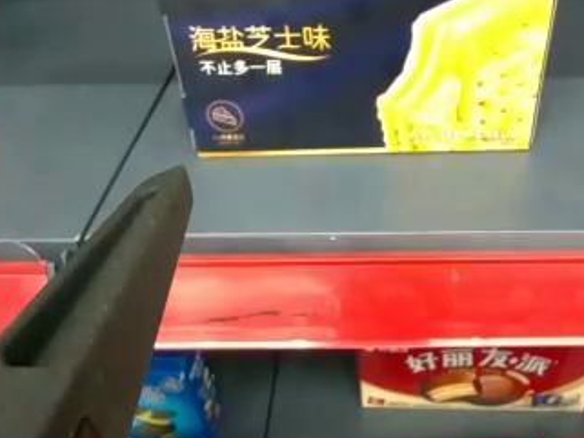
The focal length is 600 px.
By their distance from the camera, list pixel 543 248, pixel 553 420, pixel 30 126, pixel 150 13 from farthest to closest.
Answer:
pixel 553 420, pixel 150 13, pixel 30 126, pixel 543 248

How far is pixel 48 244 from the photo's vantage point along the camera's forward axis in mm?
261

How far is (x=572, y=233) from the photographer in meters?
0.23

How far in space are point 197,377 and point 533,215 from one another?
1.431 feet

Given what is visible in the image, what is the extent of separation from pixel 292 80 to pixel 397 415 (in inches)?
18.00

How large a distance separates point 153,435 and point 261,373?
5.13 inches

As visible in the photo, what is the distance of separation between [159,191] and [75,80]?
0.29 m

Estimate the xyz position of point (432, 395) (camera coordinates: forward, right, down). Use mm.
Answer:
(615, 149, 187)

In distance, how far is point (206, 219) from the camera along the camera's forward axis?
261 millimetres

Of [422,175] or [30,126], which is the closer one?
[422,175]

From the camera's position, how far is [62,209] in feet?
0.91

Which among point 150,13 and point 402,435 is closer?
point 150,13

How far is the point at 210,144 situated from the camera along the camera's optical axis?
29.6cm

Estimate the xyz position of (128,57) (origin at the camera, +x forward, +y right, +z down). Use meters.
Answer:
(0.391, -0.101, -0.103)

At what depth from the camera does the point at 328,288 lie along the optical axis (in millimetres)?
246

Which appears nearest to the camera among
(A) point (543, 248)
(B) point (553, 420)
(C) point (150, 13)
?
(A) point (543, 248)

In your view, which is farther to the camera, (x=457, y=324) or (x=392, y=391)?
(x=392, y=391)

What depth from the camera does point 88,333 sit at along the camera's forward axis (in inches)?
3.32

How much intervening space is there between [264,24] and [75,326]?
8.04 inches

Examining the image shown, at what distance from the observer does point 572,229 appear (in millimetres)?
229

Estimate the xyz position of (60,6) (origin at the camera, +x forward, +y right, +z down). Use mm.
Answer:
(470, -170, -160)

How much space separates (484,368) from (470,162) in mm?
369

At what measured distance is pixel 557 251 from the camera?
230 mm
